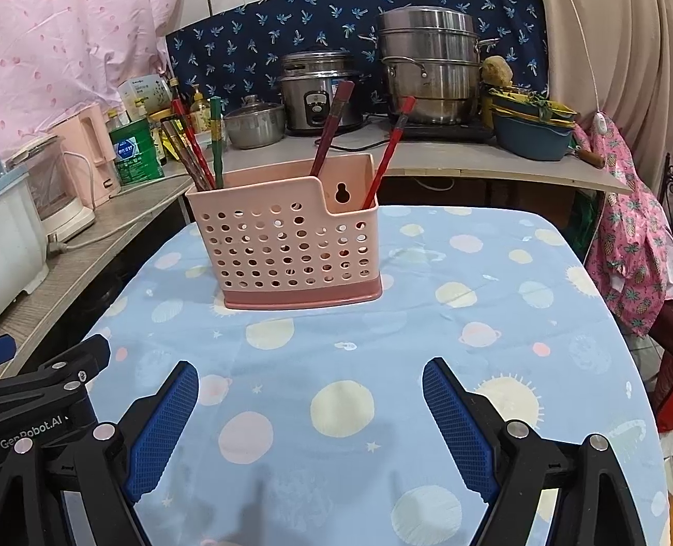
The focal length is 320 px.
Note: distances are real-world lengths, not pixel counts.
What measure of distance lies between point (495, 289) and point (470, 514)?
0.246 m

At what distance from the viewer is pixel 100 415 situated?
240 mm

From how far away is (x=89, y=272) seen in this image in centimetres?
36.2

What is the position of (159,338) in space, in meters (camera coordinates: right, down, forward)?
(-0.206, 0.077, 0.329)

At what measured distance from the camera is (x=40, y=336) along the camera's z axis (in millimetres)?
268

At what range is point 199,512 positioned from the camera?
173 millimetres

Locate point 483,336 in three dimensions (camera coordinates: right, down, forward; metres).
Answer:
(0.144, 0.060, 0.286)

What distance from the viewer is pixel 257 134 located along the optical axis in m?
0.835

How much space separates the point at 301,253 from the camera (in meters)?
0.315

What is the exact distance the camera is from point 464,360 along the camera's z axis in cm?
26.7

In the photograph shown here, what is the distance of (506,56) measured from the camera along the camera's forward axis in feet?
2.603

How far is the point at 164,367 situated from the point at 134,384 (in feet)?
0.135

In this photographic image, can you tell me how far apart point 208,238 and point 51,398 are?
0.257 metres

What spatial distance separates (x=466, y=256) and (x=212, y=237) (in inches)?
12.08

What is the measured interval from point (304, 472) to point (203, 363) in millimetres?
156

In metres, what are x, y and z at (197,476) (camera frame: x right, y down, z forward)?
(-0.107, 0.162, 0.199)

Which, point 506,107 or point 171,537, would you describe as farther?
point 506,107

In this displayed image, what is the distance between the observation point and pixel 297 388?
0.869ft

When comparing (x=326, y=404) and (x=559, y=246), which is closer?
(x=326, y=404)

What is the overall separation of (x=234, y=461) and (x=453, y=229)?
0.410 meters

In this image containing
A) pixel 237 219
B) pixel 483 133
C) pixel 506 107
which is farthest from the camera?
pixel 483 133

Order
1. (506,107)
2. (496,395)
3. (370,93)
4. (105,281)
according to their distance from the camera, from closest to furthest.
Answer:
(496,395) → (105,281) → (506,107) → (370,93)

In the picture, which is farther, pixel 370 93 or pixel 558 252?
pixel 370 93
